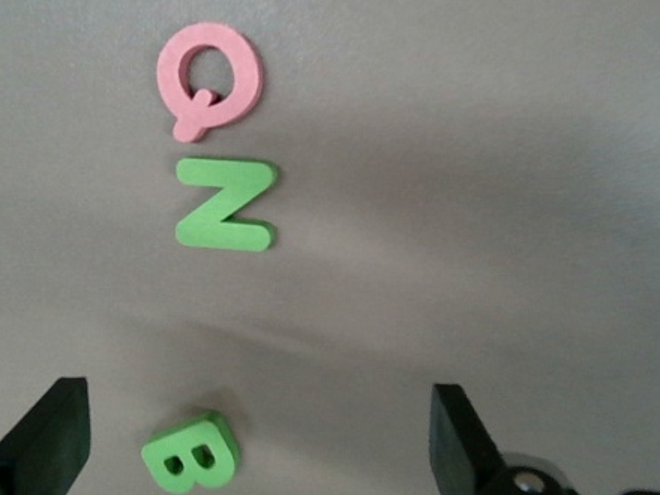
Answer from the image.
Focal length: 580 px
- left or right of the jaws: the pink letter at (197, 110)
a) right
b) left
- b
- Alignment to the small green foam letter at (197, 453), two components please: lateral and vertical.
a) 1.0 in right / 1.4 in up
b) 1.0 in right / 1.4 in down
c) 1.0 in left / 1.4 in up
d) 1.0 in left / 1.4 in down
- d
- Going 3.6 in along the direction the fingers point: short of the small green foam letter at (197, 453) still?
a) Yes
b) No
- b
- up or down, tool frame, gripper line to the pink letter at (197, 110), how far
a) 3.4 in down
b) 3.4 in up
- b
